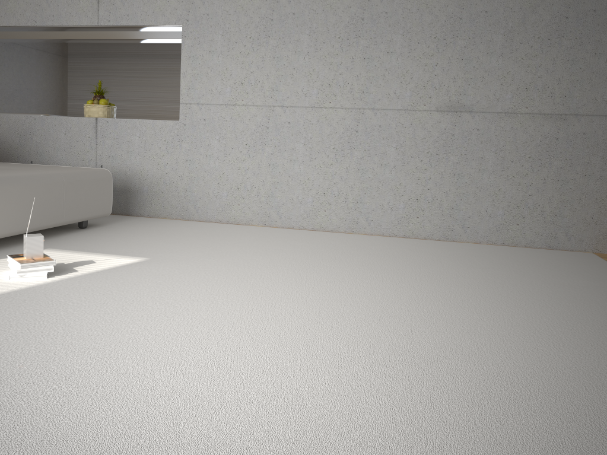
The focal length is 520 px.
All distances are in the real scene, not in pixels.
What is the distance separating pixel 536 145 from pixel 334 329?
3.13 meters

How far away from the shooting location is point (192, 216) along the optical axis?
537 cm

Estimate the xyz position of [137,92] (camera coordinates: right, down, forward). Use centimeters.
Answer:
(-313, -254, 970)

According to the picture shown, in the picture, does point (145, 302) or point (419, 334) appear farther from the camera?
point (145, 302)

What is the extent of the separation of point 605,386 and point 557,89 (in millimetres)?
3282

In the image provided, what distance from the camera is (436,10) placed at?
180 inches

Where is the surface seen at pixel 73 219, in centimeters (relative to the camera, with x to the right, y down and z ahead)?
(-189, -7, 433)

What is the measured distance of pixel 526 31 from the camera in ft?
14.6

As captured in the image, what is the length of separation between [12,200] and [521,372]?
336 centimetres

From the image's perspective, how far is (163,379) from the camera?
5.98 ft

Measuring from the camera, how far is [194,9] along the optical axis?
5.06 meters

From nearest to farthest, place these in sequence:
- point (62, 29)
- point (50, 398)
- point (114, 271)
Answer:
point (50, 398), point (114, 271), point (62, 29)

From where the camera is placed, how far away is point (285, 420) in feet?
5.25

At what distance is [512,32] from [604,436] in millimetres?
3815

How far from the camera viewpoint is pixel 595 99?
4.41 meters

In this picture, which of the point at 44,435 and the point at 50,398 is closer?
the point at 44,435

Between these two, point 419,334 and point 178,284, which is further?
point 178,284

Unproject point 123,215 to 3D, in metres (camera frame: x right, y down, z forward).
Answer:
(-1.90, -0.13, 5.54)

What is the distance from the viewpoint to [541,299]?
3.03 meters

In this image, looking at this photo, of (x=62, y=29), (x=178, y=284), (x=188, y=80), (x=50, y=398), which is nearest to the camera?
(x=50, y=398)

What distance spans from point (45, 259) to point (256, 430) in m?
2.05

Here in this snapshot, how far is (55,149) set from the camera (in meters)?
5.61

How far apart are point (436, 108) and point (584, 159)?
1329 mm
